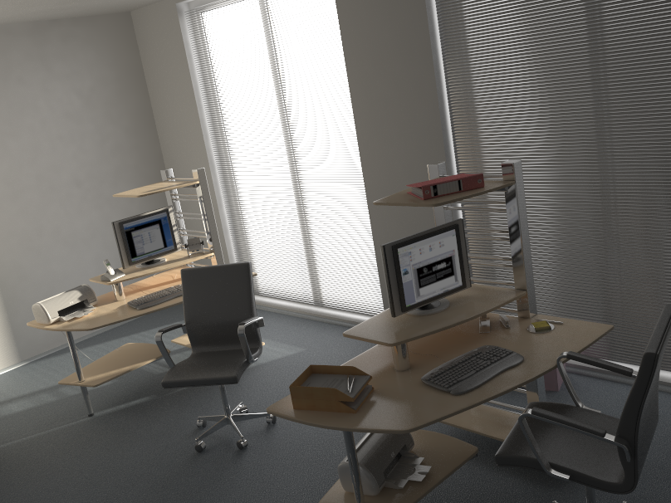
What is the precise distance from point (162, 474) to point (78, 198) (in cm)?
346

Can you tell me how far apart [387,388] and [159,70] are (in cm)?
489

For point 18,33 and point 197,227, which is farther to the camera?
point 197,227

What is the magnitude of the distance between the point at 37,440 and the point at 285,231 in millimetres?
2701

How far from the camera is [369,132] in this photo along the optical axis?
5.47m

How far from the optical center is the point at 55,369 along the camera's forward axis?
642 centimetres

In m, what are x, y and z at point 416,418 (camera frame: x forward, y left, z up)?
(3.07, -0.33, -0.69)

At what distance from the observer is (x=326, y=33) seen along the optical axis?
573 cm

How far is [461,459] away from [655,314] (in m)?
1.67

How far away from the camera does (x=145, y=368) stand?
6093mm

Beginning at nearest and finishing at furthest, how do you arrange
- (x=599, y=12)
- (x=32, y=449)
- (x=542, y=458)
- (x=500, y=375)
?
1. (x=542, y=458)
2. (x=500, y=375)
3. (x=599, y=12)
4. (x=32, y=449)

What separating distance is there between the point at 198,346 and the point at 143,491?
3.30ft

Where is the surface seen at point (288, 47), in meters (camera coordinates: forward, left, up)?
(6.07, 0.39, 1.69)

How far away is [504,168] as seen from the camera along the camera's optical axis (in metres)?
3.75

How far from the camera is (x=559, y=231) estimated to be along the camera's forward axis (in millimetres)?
4702

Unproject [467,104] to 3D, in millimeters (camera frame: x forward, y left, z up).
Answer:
(4889, -872, 967)

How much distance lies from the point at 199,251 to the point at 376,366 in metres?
2.67

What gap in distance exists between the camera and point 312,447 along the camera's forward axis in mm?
4430

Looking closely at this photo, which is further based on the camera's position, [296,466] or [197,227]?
[197,227]

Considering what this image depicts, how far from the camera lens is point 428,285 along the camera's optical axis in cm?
375

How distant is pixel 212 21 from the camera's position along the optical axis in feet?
21.2

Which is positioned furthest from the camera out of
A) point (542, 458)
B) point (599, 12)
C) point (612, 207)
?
point (612, 207)

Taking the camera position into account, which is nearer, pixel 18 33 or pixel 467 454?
pixel 467 454
